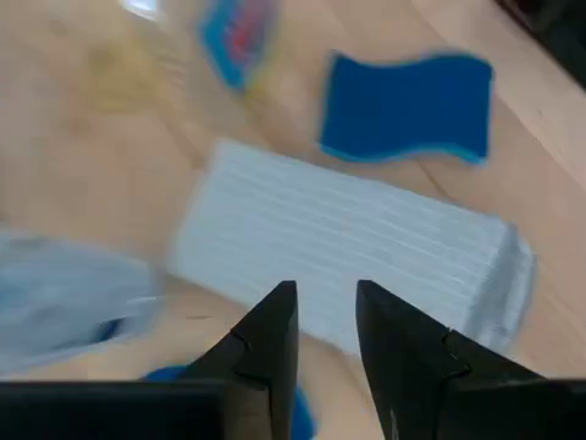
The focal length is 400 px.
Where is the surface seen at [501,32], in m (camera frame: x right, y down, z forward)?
(0.145, -0.130, 0.276)

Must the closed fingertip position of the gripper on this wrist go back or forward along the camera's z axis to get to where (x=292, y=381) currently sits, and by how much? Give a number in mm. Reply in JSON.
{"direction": "back", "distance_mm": 25}

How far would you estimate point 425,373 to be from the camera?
2.52 inches

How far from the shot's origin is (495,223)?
0.231 meters

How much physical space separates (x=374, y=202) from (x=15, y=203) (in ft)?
0.840

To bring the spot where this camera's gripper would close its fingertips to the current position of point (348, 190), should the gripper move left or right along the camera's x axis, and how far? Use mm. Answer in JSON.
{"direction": "right", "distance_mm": 26}

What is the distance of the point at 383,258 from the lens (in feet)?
0.786

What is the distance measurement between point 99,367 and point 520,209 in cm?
29.5

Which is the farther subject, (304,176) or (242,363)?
(304,176)

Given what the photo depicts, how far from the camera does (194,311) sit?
0.260 m

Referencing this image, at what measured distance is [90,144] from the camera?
286 mm

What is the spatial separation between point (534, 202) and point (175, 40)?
27.6 centimetres

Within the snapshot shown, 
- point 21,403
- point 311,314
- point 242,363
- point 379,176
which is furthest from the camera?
point 379,176

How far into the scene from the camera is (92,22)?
0.304 meters

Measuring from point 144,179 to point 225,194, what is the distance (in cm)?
6.5

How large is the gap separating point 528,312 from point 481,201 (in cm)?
7.4

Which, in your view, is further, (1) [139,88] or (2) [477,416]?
(1) [139,88]

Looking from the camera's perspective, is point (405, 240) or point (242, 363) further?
point (405, 240)

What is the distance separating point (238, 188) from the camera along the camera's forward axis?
255 millimetres

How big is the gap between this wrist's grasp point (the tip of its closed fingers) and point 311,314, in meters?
0.134

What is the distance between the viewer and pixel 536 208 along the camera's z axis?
0.255 meters

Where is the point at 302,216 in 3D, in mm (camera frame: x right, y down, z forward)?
(5, -2, 245)

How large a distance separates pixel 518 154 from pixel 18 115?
0.360 meters

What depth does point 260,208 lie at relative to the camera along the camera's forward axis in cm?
24.8

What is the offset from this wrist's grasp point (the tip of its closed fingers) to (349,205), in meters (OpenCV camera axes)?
(0.026, -0.029, 0.135)

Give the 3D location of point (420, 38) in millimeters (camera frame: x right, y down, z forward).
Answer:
(90, -128, 280)

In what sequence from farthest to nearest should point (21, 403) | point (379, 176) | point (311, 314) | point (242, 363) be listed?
point (379, 176), point (311, 314), point (242, 363), point (21, 403)
